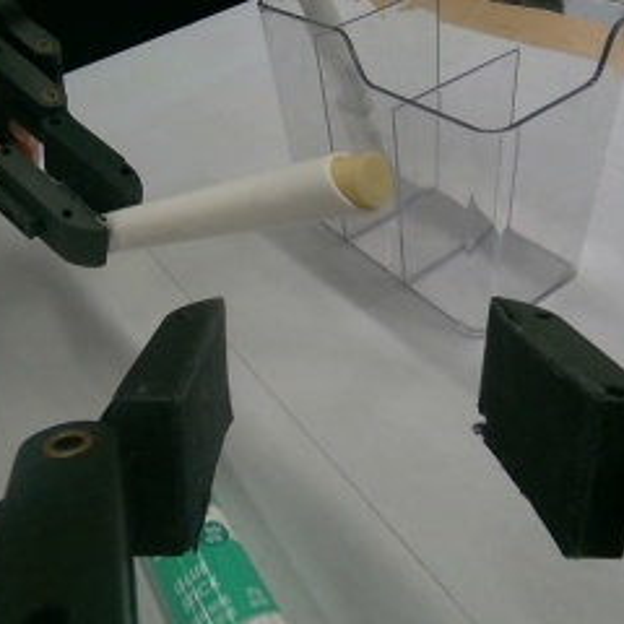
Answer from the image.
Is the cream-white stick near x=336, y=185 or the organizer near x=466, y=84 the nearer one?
The cream-white stick is in front.
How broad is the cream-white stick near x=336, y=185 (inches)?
About 0.4 in.
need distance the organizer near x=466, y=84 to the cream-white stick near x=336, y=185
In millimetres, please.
Just about 111 mm.
